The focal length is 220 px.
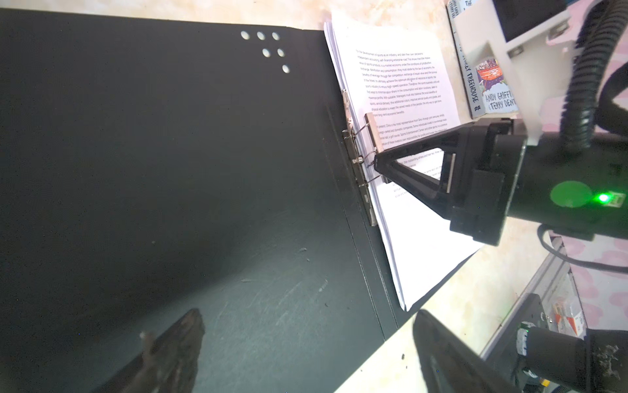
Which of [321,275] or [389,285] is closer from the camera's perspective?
[321,275]

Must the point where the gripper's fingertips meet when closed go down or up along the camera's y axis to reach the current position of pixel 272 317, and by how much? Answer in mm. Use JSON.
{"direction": "down", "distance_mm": 38}

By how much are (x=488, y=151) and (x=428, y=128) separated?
17.4 cm

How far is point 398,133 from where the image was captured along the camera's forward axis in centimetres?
27.0

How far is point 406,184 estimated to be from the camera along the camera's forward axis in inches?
7.56

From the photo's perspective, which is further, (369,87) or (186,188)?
(369,87)

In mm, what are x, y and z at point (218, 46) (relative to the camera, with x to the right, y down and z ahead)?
(-71, -114, 179)

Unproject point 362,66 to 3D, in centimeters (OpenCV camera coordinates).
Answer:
(6.5, -13.9, 25.2)

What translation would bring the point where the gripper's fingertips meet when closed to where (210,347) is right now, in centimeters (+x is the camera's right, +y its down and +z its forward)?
(-6.4, 4.5, 5.5)

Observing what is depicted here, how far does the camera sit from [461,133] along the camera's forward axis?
149mm

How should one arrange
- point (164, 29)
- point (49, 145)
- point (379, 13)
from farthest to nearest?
point (379, 13) → point (164, 29) → point (49, 145)

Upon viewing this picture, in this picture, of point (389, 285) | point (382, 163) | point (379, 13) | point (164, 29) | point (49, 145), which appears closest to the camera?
point (49, 145)

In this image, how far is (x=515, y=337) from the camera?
327mm

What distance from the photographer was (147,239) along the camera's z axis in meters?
0.141

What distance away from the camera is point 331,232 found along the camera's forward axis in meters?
0.208

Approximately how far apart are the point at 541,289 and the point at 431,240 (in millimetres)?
333

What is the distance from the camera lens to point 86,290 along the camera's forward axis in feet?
0.408

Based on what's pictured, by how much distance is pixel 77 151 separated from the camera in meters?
0.130

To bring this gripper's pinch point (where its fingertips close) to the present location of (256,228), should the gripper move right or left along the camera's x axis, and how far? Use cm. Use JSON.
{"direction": "left", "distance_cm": 3.8}

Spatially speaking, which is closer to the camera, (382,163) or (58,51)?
(58,51)

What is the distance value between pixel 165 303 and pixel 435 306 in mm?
285

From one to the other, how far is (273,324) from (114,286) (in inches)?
4.21

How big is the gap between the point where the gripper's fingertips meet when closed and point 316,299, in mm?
104

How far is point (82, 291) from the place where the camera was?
12.4 centimetres

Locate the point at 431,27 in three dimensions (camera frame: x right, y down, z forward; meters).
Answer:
(0.201, -0.251, 0.350)

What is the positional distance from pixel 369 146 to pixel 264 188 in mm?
128

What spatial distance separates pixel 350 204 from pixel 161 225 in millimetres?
160
